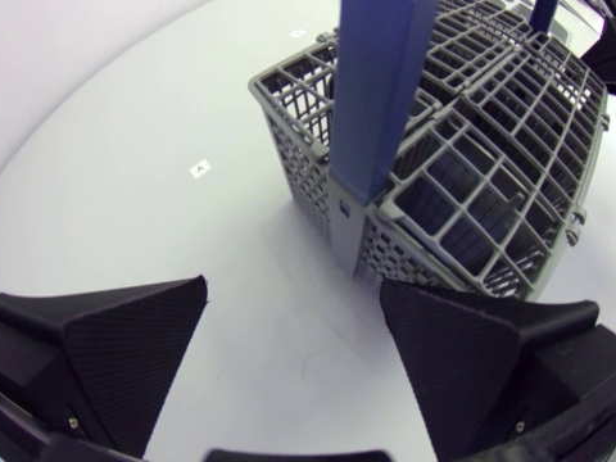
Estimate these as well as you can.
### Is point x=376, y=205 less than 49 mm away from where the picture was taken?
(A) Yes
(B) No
B

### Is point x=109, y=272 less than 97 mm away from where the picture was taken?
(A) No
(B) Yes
A

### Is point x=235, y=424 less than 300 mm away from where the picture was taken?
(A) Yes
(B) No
A

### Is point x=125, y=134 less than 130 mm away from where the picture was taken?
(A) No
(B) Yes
A

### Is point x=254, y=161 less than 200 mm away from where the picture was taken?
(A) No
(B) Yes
A

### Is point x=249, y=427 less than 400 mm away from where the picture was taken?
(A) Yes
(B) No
A

